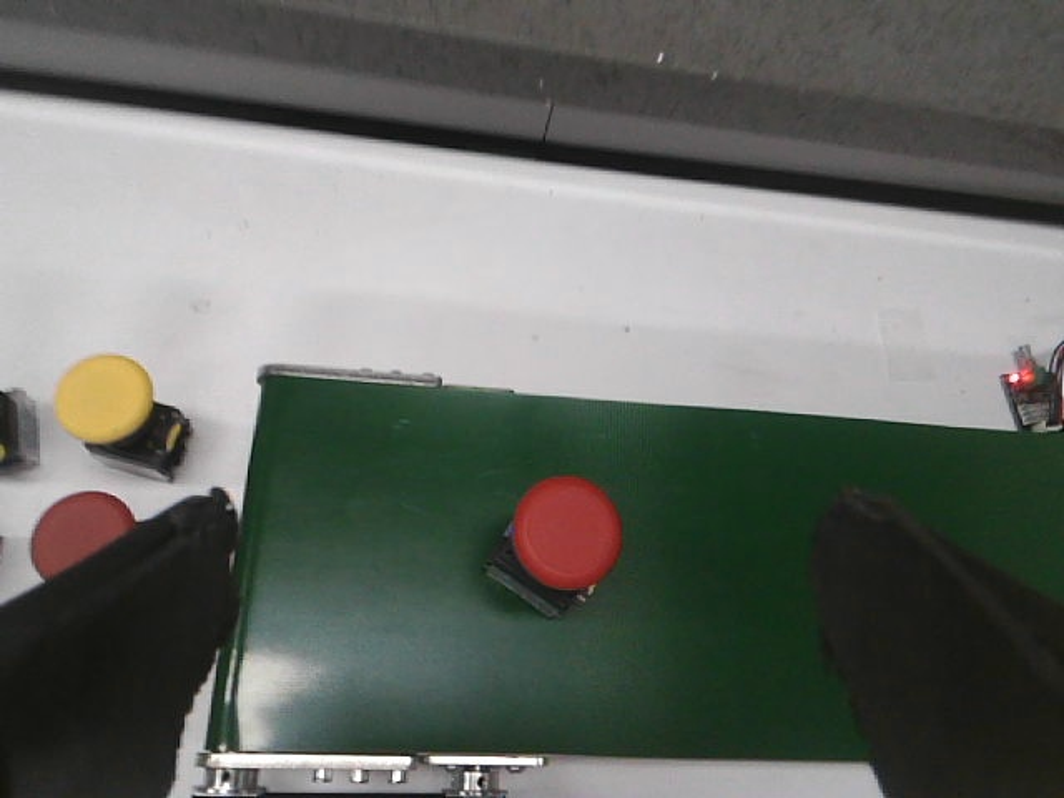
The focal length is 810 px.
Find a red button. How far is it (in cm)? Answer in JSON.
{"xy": [567, 522], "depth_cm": 27.0}
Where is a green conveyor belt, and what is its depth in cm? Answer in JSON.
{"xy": [378, 644], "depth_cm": 32.0}
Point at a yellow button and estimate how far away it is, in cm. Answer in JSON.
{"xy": [105, 398], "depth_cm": 33.3}
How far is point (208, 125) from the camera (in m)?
0.475
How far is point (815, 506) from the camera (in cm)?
36.8
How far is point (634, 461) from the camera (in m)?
0.364
